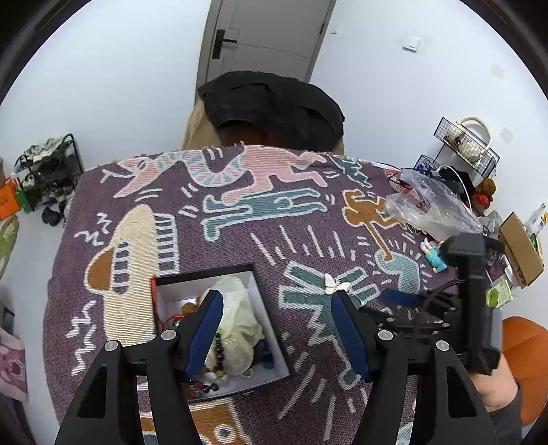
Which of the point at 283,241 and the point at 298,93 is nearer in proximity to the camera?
the point at 283,241

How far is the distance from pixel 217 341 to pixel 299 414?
118 millimetres

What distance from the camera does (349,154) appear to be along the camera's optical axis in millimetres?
1213

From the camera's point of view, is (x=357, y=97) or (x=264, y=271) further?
(x=357, y=97)

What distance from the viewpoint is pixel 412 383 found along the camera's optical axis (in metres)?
0.195

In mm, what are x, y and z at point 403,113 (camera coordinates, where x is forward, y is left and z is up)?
(779, -643, 630)

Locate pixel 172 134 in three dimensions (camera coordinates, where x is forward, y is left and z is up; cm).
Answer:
(135.5, 80.7, 80.5)

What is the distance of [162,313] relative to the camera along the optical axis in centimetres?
16.6

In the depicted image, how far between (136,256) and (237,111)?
1.464ft

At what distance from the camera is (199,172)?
0.370 metres

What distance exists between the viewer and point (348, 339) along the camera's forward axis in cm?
8.6

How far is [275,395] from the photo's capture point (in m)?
0.172

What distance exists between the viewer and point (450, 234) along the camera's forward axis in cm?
34.6

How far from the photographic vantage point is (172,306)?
192 mm

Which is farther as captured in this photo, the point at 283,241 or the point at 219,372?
the point at 283,241

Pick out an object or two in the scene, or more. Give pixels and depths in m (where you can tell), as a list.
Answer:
- small doll [435,255]: 0.347 m
- black cushion [274,106]: 0.548 m
- clear plastic bag [428,205]
- crumpled pale bag [236,318]: 0.185 m

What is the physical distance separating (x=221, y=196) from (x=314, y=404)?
1.072 feet

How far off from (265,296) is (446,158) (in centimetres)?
96.2
